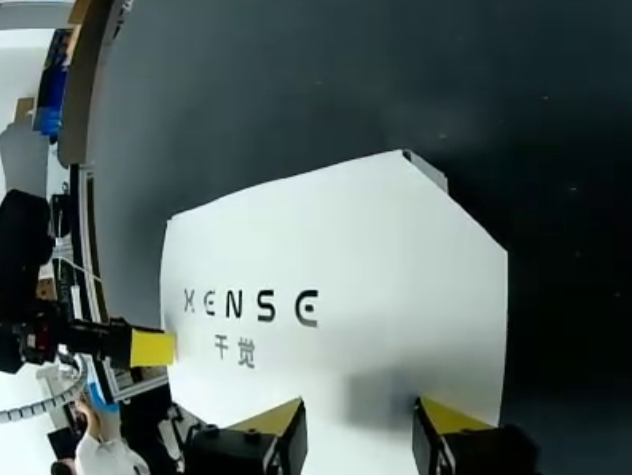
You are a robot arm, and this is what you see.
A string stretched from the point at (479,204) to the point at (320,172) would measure 0.073 meters.
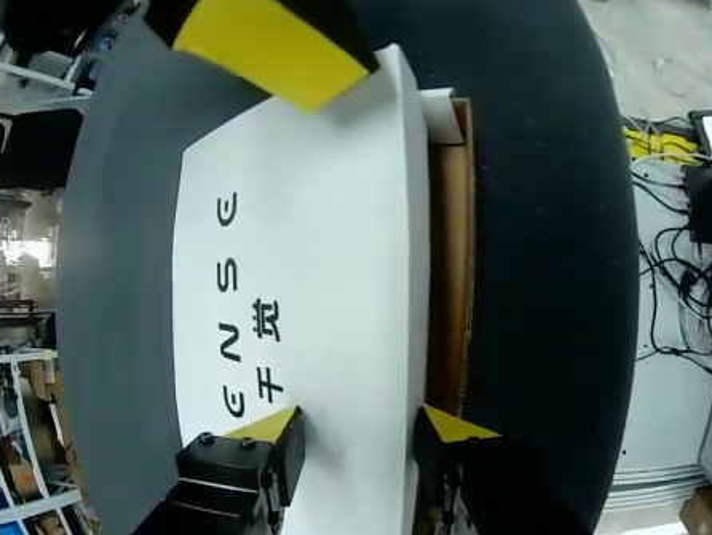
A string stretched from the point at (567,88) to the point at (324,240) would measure 0.141 meters.
